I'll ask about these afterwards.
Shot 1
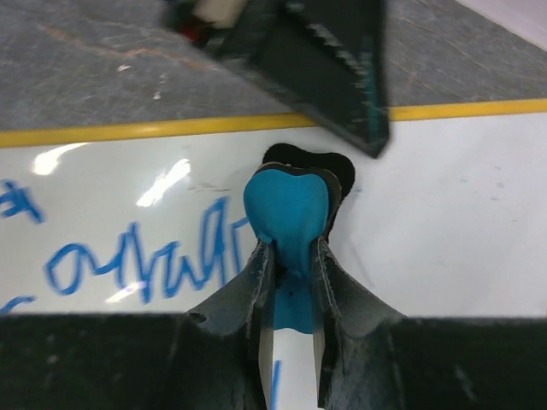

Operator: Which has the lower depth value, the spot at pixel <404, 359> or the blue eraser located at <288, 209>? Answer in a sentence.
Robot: Measured from the camera, the closer of the spot at pixel <404, 359> and the blue eraser located at <288, 209> is the spot at pixel <404, 359>.
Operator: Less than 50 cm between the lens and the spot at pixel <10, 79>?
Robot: Yes
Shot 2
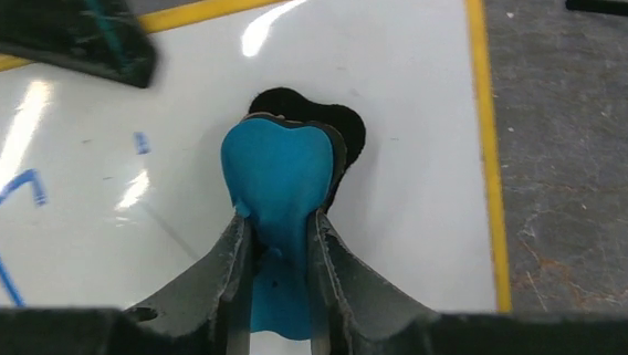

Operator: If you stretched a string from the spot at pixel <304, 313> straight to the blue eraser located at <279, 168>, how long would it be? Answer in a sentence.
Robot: The spot at pixel <304, 313> and the blue eraser located at <279, 168> sit about 4.4 cm from each other.
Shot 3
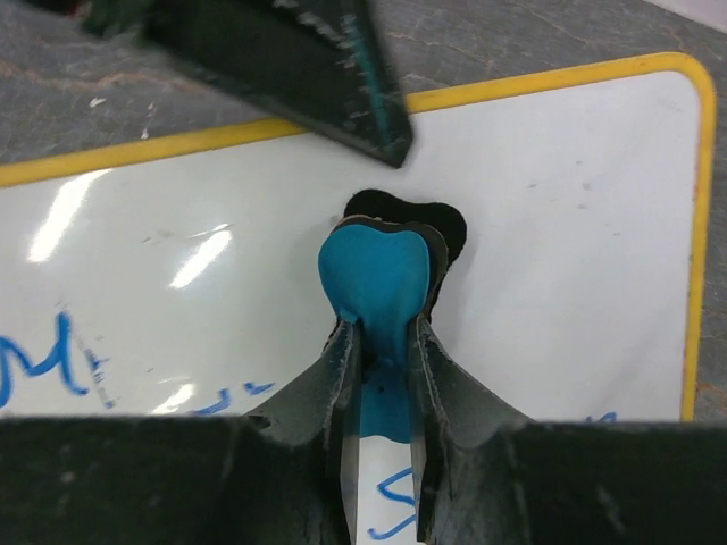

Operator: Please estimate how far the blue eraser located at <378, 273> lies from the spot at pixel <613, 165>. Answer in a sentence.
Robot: In the real scene, the blue eraser located at <378, 273> and the spot at pixel <613, 165> are separated by 9.4 cm, point to point.
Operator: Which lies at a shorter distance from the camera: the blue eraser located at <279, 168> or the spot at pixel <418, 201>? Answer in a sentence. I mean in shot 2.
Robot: Between the blue eraser located at <279, 168> and the spot at pixel <418, 201>, the one that comes first in depth is the blue eraser located at <279, 168>.
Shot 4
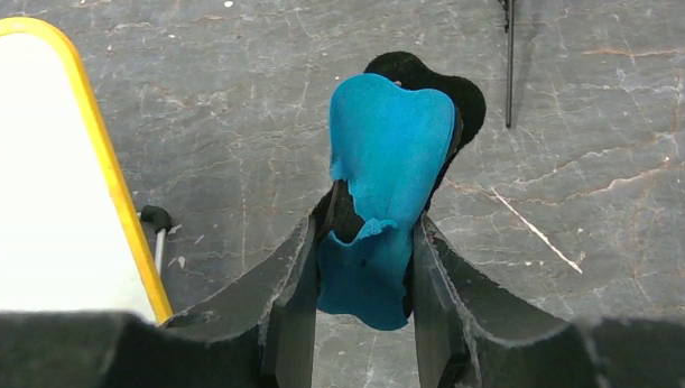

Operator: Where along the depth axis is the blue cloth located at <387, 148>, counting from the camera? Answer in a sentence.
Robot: By my estimate, the blue cloth located at <387, 148> is 12.6 cm from the camera.
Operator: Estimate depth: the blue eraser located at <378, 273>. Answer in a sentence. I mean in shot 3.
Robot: By my estimate, the blue eraser located at <378, 273> is 13.6 cm from the camera.
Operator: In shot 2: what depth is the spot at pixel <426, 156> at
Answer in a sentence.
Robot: By my estimate, the spot at pixel <426, 156> is 17.7 cm from the camera.
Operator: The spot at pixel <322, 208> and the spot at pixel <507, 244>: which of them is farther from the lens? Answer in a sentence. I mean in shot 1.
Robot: Between the spot at pixel <322, 208> and the spot at pixel <507, 244>, the more distant from the lens is the spot at pixel <507, 244>.
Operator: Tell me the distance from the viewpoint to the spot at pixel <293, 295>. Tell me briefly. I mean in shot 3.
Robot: The depth of the spot at pixel <293, 295> is 16.2 cm.
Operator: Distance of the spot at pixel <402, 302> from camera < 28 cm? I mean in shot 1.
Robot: Yes
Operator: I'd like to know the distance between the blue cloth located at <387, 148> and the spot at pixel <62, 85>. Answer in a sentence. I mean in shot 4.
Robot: The estimated distance from the spot at pixel <62, 85> to the blue cloth located at <387, 148> is 14.6 cm.
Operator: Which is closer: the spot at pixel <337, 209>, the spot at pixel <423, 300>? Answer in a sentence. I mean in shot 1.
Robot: The nearer to the camera, of the spot at pixel <337, 209> and the spot at pixel <423, 300>, is the spot at pixel <337, 209>.
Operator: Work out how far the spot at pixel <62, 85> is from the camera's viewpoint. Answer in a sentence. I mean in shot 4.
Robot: Seen from the camera, the spot at pixel <62, 85> lies at a depth of 19.8 cm.
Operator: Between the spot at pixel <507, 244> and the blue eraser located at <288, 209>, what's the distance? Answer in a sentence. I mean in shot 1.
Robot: The distance separating the spot at pixel <507, 244> and the blue eraser located at <288, 209> is roughly 12.4 cm.
